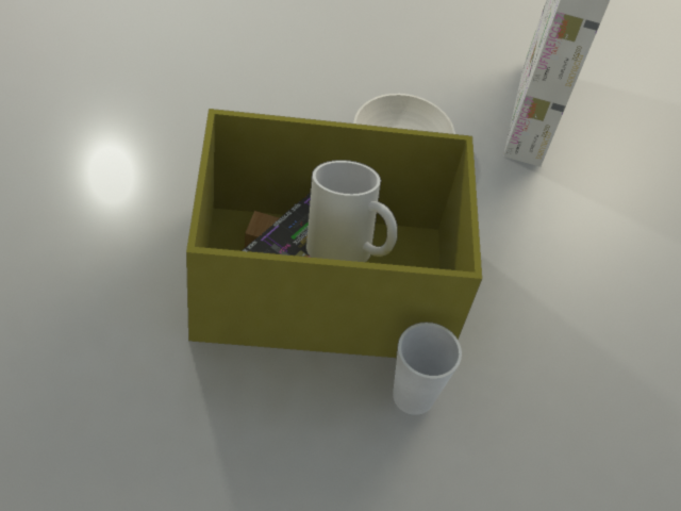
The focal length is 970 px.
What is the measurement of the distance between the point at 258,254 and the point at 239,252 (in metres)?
0.02

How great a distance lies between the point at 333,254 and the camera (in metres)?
1.05

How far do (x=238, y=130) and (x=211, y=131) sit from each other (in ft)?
0.15

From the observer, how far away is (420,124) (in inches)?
52.50

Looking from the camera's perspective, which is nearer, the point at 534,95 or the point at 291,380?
the point at 291,380

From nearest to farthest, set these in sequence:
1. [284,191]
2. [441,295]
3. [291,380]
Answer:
[441,295] → [291,380] → [284,191]

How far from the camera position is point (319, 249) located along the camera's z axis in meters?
1.05

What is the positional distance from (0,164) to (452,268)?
578 millimetres

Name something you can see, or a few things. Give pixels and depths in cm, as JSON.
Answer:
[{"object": "cup", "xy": [426, 358], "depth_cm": 107.2}, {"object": "mug", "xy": [346, 214], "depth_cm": 101.9}]

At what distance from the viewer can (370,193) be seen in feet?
3.33

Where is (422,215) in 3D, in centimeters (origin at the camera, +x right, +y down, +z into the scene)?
(10.3, -5.0, 121.4)

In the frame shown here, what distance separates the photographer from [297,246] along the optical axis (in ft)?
3.60

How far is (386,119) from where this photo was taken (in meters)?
1.33

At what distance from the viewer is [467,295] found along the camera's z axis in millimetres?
1013

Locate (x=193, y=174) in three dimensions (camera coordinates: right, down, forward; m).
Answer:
(-0.189, -0.104, 1.249)

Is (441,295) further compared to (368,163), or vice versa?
(368,163)

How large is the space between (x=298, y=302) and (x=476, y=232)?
20.2 cm

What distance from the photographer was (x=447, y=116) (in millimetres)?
1313
